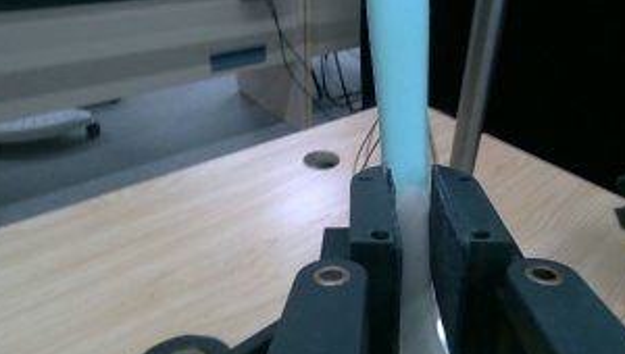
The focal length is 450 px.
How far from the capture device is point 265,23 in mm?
1606

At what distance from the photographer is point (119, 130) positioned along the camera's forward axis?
1943 millimetres

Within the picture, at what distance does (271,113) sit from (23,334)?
5.658ft

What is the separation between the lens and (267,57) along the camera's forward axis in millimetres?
1673

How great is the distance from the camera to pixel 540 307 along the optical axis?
0.196ft

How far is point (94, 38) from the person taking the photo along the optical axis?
4.444ft

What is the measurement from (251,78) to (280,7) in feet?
1.819

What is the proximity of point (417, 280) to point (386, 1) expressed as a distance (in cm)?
6.2

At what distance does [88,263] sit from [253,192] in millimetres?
183

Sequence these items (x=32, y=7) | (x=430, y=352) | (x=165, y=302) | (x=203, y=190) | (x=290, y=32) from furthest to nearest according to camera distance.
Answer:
1. (x=290, y=32)
2. (x=32, y=7)
3. (x=203, y=190)
4. (x=165, y=302)
5. (x=430, y=352)

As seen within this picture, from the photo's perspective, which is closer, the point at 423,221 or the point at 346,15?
the point at 423,221

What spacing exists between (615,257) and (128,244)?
50.5 centimetres

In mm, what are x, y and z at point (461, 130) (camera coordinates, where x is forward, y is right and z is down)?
(289, 98, -31)

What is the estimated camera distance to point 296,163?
1.992 ft

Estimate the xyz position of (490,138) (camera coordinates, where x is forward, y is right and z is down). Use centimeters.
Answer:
(65.7, 26.9, -5.8)

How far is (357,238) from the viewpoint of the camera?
0.250ft

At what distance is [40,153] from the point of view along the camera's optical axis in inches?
70.58

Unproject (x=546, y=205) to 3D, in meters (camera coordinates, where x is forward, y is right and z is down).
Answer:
(0.518, 0.283, 0.034)

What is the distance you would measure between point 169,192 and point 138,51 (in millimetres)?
1027

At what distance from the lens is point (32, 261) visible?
463mm

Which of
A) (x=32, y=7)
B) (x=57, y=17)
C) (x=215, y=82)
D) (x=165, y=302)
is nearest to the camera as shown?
(x=165, y=302)

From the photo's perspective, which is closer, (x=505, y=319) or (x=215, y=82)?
(x=505, y=319)

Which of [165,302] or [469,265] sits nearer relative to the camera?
[469,265]
